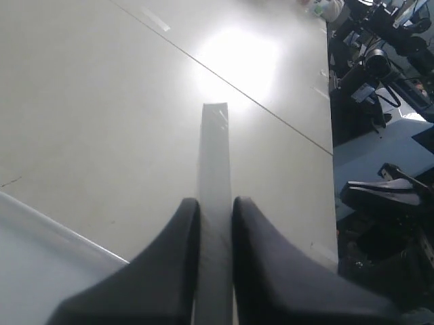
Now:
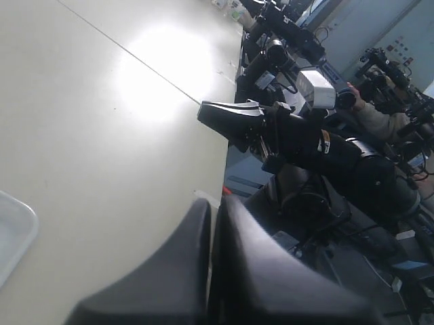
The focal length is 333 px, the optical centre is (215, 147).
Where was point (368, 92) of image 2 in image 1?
out of view
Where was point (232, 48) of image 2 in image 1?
[319, 53]
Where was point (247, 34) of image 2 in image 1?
[333, 32]
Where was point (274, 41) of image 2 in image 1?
[376, 51]
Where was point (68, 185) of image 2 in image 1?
hidden
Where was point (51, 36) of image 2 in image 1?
[162, 82]
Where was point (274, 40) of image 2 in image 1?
[375, 50]
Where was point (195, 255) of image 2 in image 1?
on the gripper
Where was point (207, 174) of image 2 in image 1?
[320, 222]
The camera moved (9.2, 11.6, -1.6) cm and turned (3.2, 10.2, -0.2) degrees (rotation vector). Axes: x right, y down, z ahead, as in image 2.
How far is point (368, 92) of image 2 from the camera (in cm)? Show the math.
Match in image 1: out of view, so can't triangulate
Depth ≈ 163.6 cm
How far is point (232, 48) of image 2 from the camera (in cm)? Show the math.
Match in image 1: (319, 53)
Lens distortion: small
Without the rotation = (319, 53) rotated by (-3.2, -10.2, 0.2) degrees = (256, 76)
Parallax in y = 76 - 48 = 28 px
Pixels from centre = 76 - 147 = -71 px
Depth = (focal length * move down - pixels from centre * move ahead) / parallax = (333 * 11.6 - (-71) * (-1.6)) / 28 = (3862.8 - 113.6) / 28 = 3749.2 / 28 = 133.9 cm
